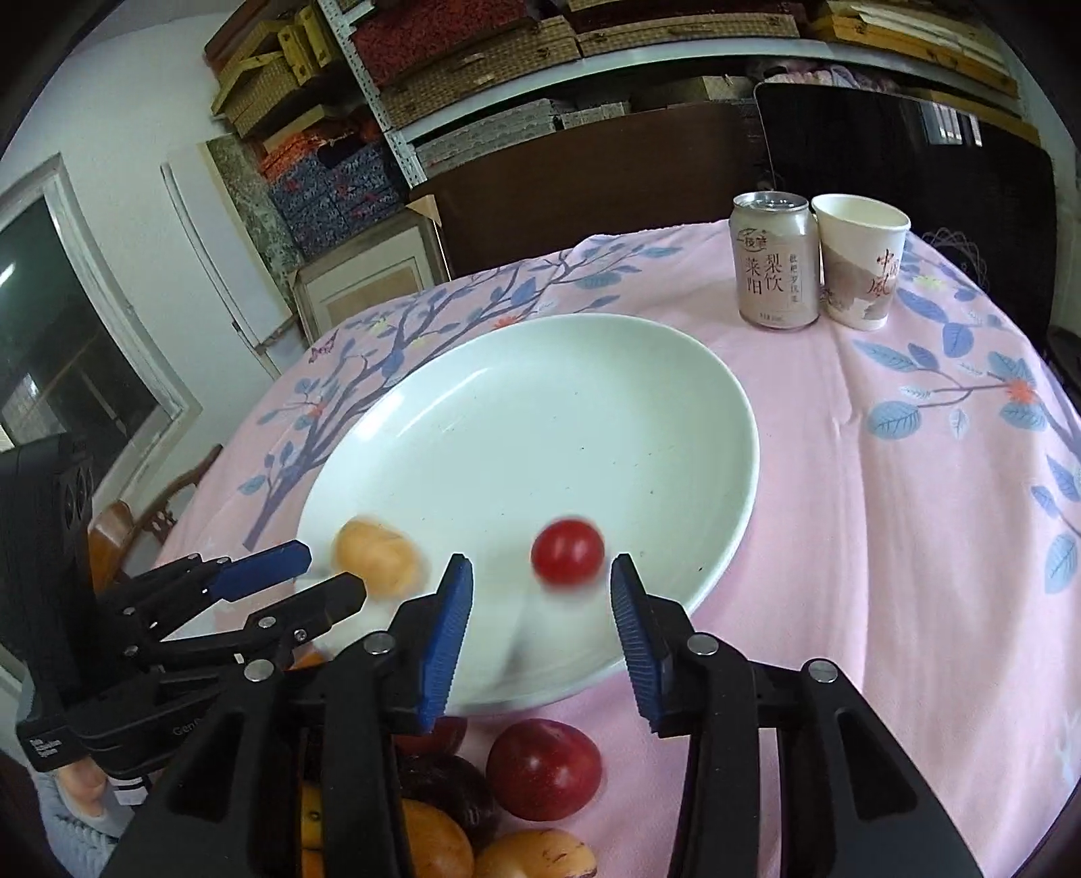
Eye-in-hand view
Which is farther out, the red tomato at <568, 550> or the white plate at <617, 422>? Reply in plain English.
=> Of the red tomato at <568, 550> and the white plate at <617, 422>, the camera is farther from the white plate.
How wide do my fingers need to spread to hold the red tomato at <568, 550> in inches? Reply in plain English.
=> The estimated width of the red tomato at <568, 550> is 1.2 inches.
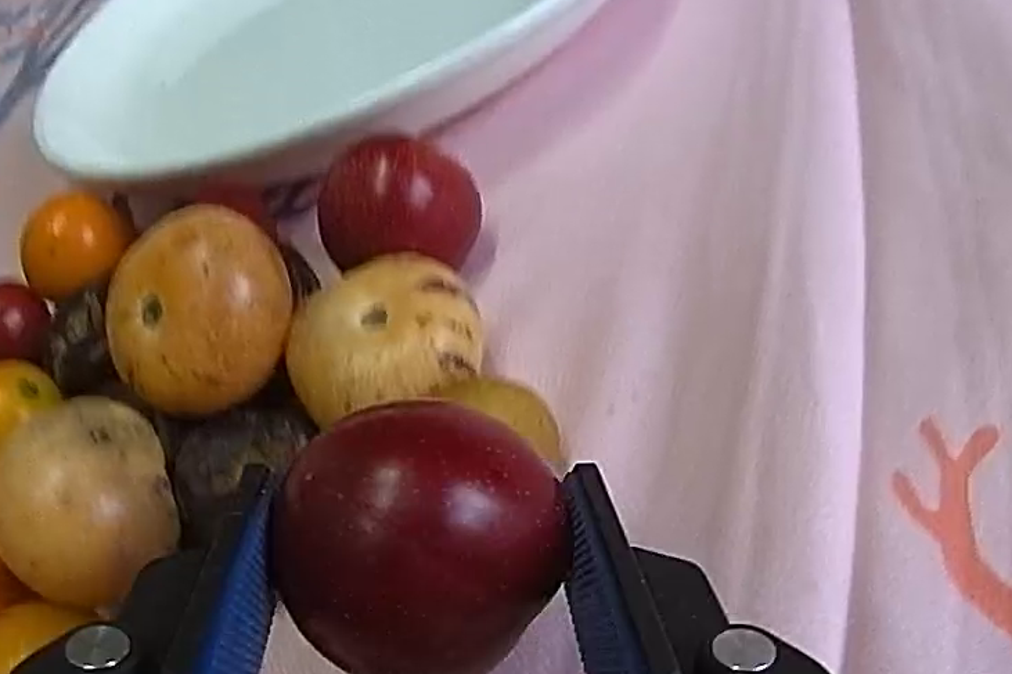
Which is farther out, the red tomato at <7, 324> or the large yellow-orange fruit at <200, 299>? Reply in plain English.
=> Of the red tomato at <7, 324> and the large yellow-orange fruit at <200, 299>, the camera is farther from the red tomato.
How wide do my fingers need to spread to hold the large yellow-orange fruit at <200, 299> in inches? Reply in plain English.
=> The estimated width of the large yellow-orange fruit at <200, 299> is 1.7 inches.
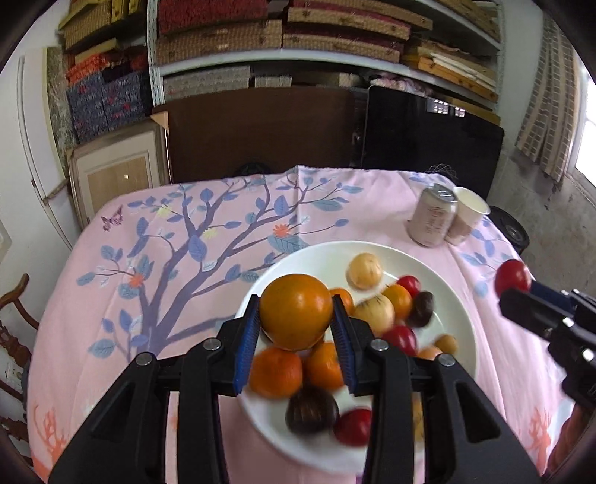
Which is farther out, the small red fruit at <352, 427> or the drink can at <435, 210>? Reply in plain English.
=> Of the small red fruit at <352, 427> and the drink can at <435, 210>, the camera is farther from the drink can.
